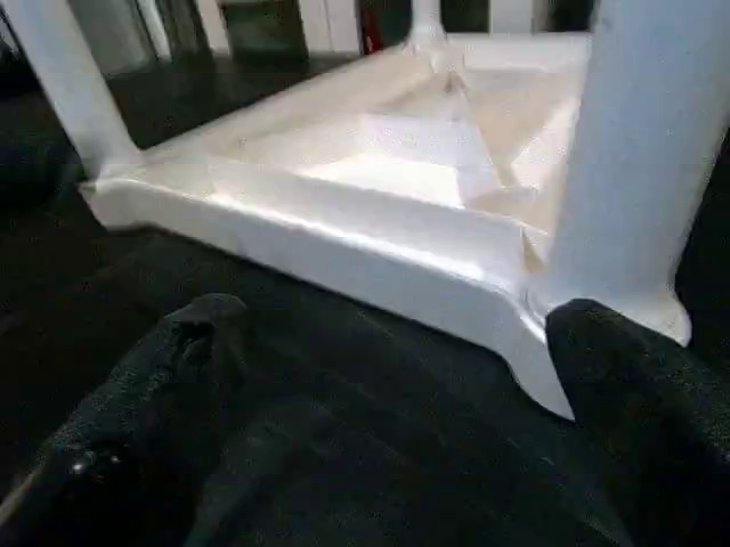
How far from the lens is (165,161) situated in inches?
11.49

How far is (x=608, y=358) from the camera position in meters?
0.076

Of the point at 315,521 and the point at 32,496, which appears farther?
the point at 315,521

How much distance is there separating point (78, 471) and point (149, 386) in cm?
1.4

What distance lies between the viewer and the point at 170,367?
0.068 m

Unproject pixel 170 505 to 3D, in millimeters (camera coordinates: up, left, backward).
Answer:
(-34, 28, -66)

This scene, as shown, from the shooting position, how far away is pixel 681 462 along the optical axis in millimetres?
62

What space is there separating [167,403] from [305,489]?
0.374ft

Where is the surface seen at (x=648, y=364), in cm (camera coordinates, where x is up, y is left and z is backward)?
(-1.3, -4.4, -6.9)

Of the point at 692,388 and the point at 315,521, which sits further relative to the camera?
the point at 315,521

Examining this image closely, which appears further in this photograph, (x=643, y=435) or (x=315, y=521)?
(x=315, y=521)

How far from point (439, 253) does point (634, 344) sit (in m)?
0.124

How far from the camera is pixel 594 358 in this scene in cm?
7.9

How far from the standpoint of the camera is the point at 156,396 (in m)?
0.065

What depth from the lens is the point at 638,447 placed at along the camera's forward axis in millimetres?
71

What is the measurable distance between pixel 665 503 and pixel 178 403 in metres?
0.073

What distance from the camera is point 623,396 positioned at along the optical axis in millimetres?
73
